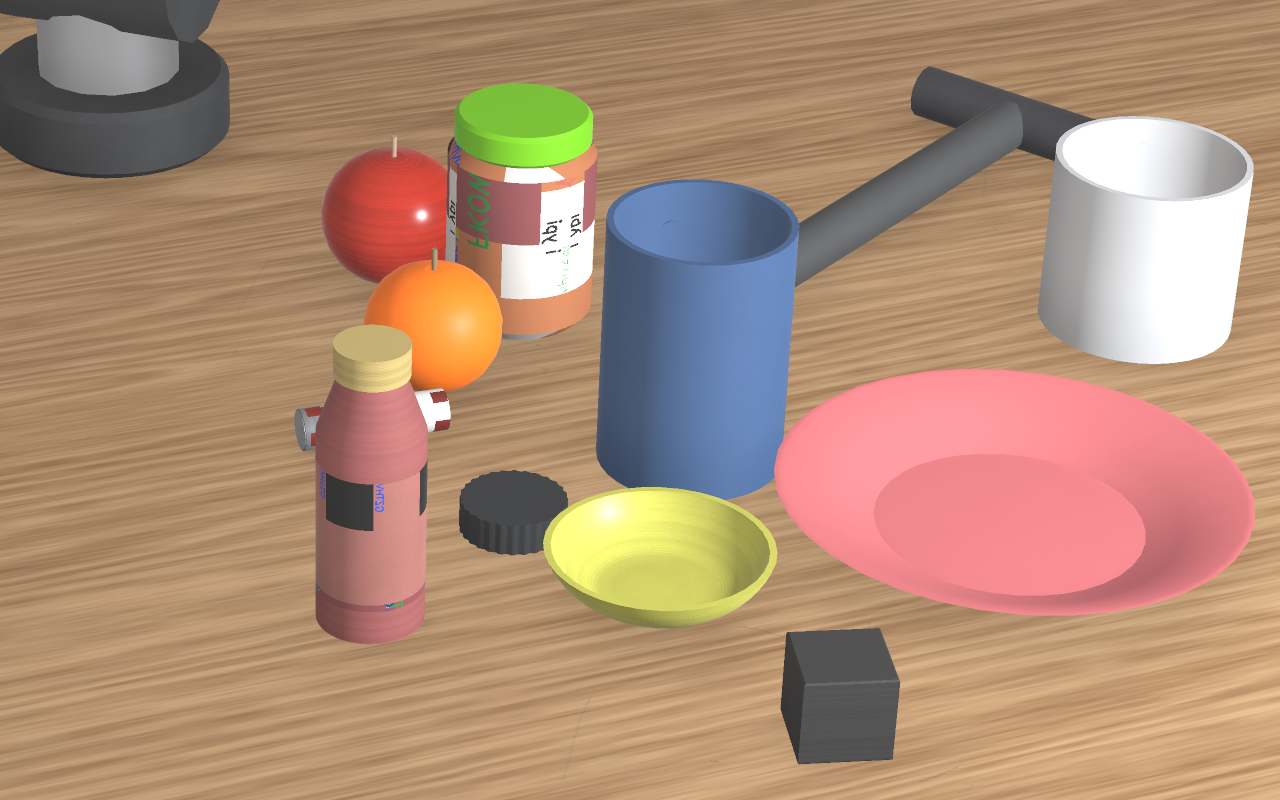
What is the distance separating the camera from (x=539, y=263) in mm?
1569

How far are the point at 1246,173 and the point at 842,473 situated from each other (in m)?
0.256

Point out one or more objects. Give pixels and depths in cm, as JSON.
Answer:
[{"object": "mug", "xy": [1144, 247], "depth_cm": 157.2}, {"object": "cap", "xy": [509, 511], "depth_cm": 143.5}]

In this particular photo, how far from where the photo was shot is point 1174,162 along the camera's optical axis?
5.391 feet

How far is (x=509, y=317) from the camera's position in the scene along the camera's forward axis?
62.25 inches

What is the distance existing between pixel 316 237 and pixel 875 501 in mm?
345

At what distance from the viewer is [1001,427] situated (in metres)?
1.524

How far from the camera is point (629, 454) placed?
1475 millimetres

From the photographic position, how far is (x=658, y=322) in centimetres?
143.8

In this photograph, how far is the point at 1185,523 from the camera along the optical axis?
1.458m

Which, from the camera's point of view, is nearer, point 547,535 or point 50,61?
point 547,535

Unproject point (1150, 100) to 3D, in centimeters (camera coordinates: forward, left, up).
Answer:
(185.7, -27.1, 15.9)

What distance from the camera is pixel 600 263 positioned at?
1.664 m

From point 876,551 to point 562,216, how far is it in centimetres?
23.5

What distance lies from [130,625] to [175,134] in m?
0.409

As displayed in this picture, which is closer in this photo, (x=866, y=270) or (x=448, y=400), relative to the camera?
(x=448, y=400)

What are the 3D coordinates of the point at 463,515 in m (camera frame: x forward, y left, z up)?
(1.440, 0.073, -0.048)

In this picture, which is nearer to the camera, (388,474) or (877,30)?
(388,474)
